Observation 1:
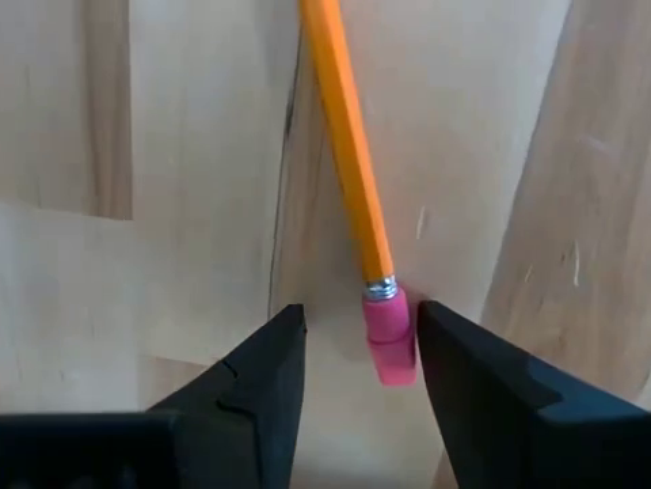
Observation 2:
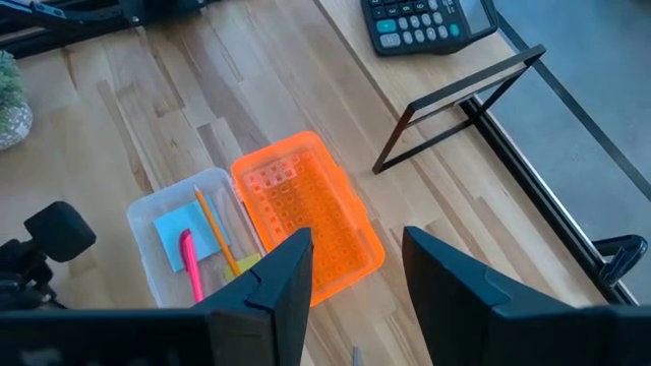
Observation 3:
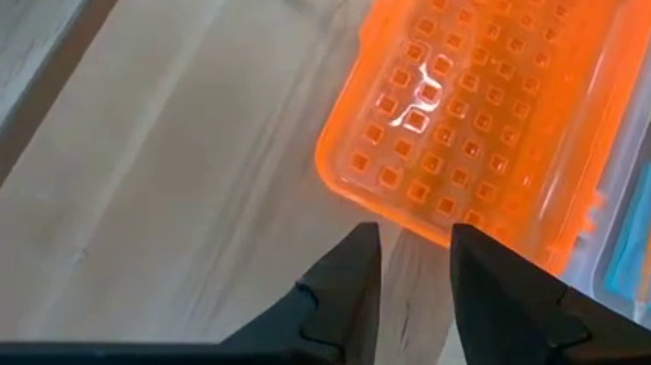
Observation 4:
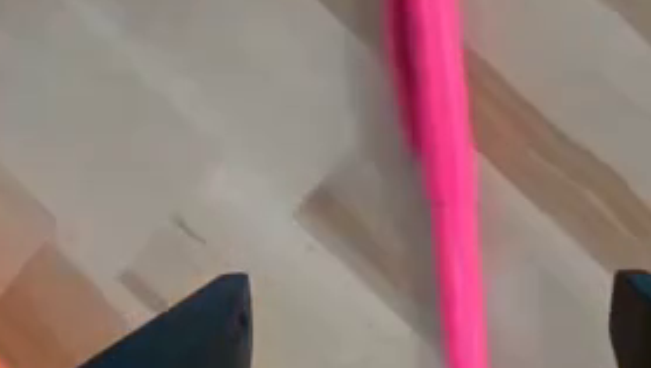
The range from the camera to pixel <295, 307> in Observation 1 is 9.9 cm.
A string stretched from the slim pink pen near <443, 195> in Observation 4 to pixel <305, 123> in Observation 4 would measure 3.9 cm.
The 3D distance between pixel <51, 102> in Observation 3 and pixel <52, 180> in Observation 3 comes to 15.0 cm.
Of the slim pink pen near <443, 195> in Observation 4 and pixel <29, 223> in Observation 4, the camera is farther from pixel <29, 223> in Observation 4.
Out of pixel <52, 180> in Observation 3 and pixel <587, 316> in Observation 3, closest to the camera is pixel <587, 316> in Observation 3.
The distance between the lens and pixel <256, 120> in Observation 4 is 19.1 cm.
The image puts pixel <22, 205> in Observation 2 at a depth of 42.5 cm.
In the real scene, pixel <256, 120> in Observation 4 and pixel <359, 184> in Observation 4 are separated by 3.0 cm, point to point.
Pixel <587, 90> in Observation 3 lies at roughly 27.1 cm from the camera.
